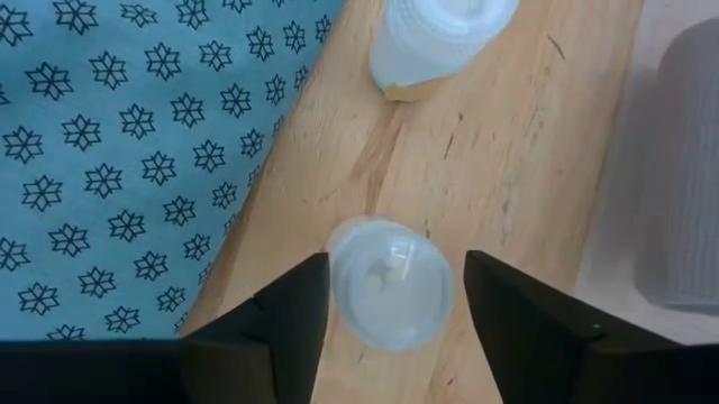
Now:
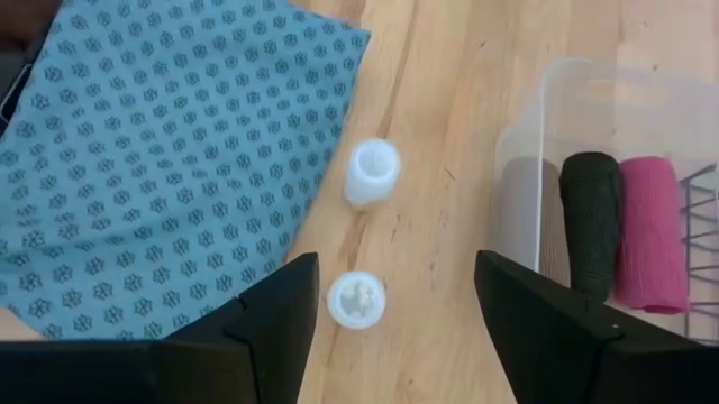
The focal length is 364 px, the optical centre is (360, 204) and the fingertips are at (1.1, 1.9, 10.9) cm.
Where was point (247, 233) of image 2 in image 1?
[175, 127]
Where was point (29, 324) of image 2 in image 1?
out of view
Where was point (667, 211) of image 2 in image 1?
out of view
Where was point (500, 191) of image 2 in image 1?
[644, 82]
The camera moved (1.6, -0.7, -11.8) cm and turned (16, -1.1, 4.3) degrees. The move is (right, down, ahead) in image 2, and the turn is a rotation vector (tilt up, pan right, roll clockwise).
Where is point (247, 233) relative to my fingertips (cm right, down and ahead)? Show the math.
In image 1: (175, 127)
Lens distortion: small
Corrected for the turn = (175, 127) rotated by (-16, 1.1, -4.3) degrees = (185, 243)
Disparity in x = 185 - 247 = -62 px
Pixels from centre = 185 - 360 = -175 px
Depth = (focal length * move right - pixels from centre * move ahead) / disparity = (364 * 1.6 - (-175) * (-11.8)) / (-62) = (582.4 - 2065) / (-62) = -1482.6 / (-62) = 23.9 cm
Right of the camera = (x - centre x) * depth / focal length = (247 - 360) * 23.9 / 364 = -7.4 cm
Down from the camera = (y - centre y) * depth / focal length = (233 - 204) * 23.9 / 364 = 1.9 cm
Offset = (right, down, depth) - fingertips = (-7.4, 1.9, 23.9) - (1.1, 1.9, 10.9) = (-8.5, 0.0, 13.0) cm
Would closing now pinch that exact spot? no
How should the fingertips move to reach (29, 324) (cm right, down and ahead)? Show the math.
In image 1: out of view, so can't triangulate
Depth by eye ≈ 19.4 cm
Right of the camera ≈ -17.9 cm
Down from the camera ≈ 6.5 cm
Offset = (right, down, depth) - fingertips = (-17.9, 6.5, 19.4) - (1.1, 1.9, 10.9) = (-19.0, 4.6, 8.5) cm
Would closing now pinch that exact spot? no
